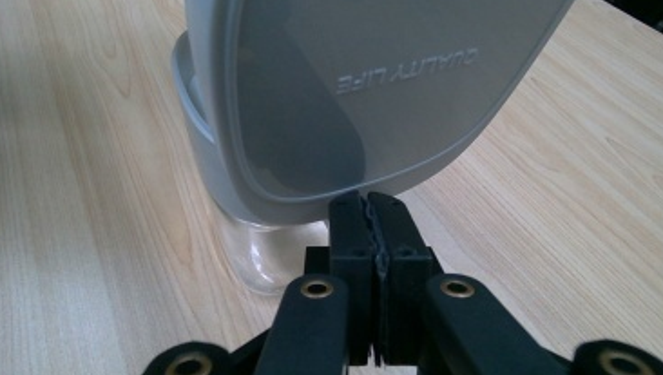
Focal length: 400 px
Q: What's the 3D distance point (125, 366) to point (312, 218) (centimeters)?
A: My estimate is 11.8cm.
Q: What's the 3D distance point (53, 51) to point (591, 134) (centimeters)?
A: My estimate is 40.6cm.
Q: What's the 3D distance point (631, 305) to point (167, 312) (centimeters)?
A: My estimate is 23.9cm.
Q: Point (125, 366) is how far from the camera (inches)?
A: Depth: 6.6in.
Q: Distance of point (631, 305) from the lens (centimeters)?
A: 20.7cm or so.
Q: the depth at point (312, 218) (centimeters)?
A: It's 12.2cm away.
